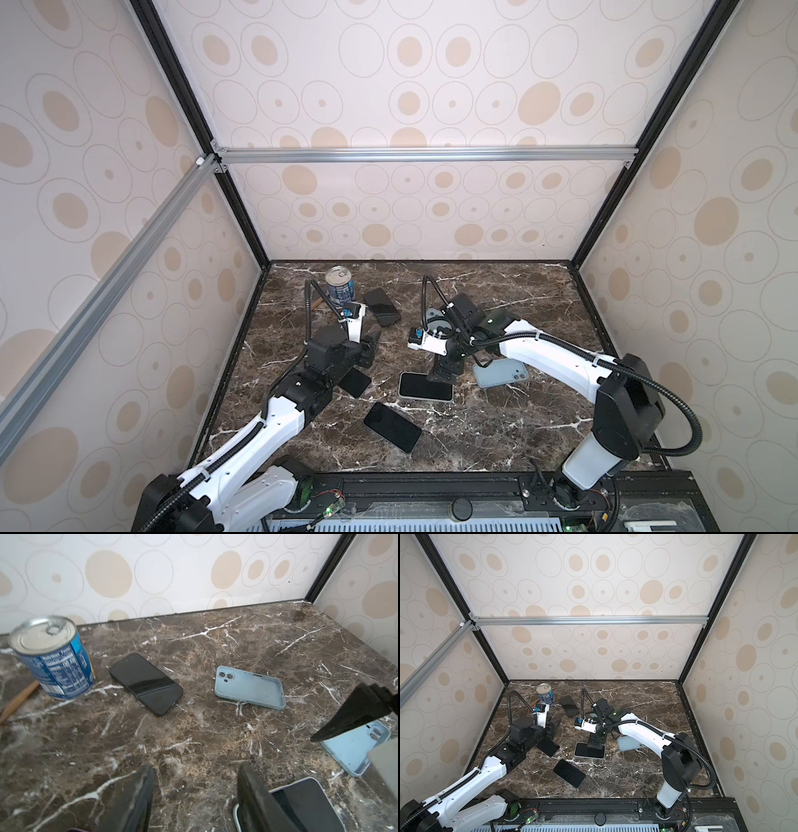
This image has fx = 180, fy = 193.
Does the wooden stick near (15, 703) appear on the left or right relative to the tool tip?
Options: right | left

left

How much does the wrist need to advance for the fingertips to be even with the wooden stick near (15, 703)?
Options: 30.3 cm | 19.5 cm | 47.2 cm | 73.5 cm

19.5 cm

